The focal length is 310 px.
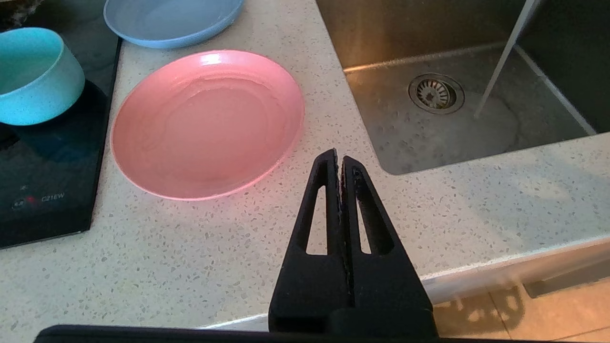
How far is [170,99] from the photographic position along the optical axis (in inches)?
14.37

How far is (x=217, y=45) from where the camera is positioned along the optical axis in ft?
1.357

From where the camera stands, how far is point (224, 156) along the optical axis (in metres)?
0.326

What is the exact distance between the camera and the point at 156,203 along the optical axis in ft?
1.000

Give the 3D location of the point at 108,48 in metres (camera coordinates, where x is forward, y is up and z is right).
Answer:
(0.419, 0.172, -0.271)

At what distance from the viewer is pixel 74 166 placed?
1.075 feet

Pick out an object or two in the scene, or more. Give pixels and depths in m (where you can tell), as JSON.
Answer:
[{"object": "pink plate", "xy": [207, 121], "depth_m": 0.350}, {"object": "teal bowl", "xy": [35, 76]}, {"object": "light-blue plate", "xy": [172, 21], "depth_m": 0.442}]

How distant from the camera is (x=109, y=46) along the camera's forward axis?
0.421 m

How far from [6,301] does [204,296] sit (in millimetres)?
172

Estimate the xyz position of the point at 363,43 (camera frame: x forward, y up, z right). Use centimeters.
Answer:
(60.6, 25.7, 11.0)

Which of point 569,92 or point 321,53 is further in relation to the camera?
point 569,92

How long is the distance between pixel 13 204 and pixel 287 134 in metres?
0.284

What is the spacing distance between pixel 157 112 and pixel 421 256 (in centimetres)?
31.6

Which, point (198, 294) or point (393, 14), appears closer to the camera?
point (198, 294)

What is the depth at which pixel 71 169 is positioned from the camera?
0.326 m

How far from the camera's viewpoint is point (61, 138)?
0.347 meters

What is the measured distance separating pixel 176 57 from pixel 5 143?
21.4 cm

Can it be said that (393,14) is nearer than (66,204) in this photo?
No
